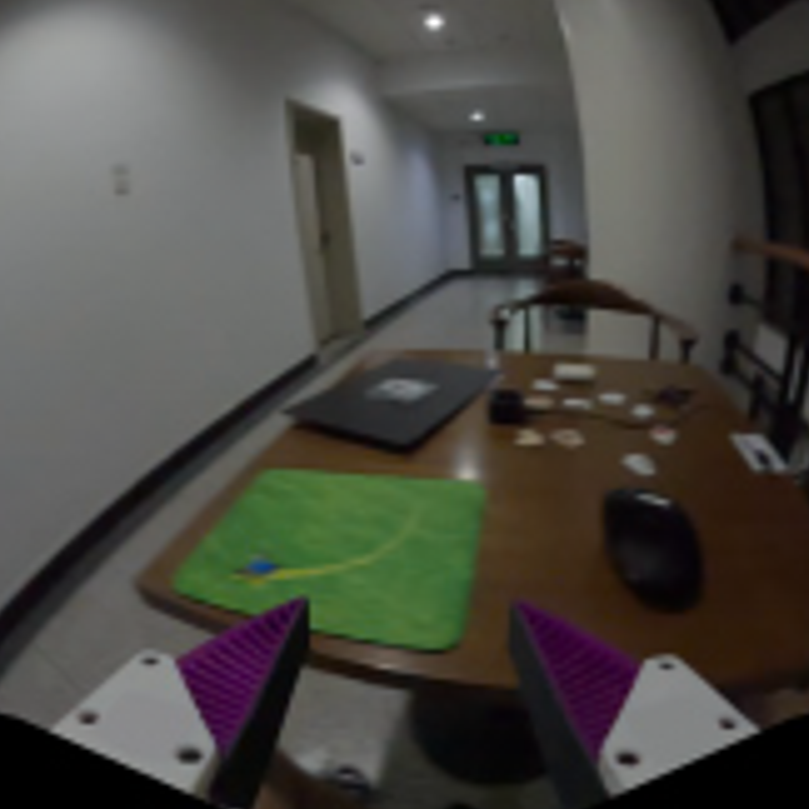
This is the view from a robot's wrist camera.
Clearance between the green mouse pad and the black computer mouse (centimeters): 10
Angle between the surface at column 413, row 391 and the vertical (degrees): 87
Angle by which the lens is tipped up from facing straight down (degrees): 67
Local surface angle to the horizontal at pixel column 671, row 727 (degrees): 25
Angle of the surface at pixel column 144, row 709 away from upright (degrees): 64
